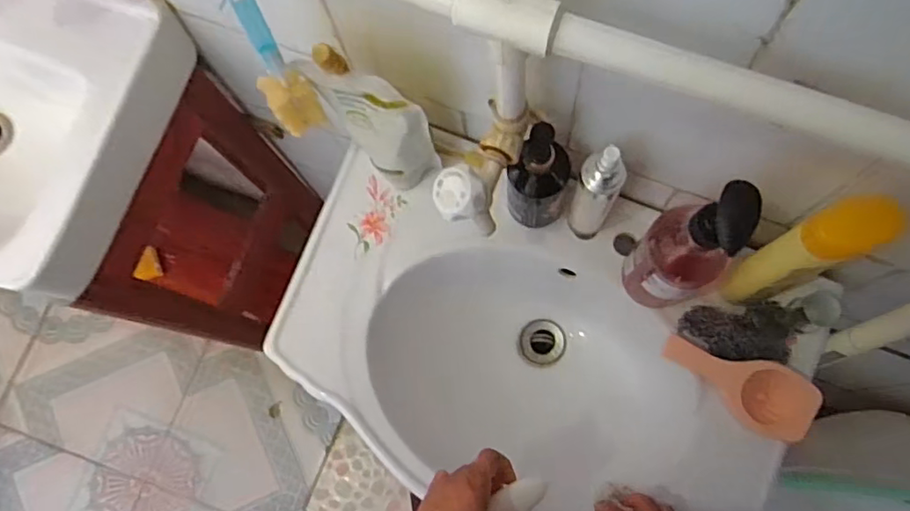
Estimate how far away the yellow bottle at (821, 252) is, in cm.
54.4
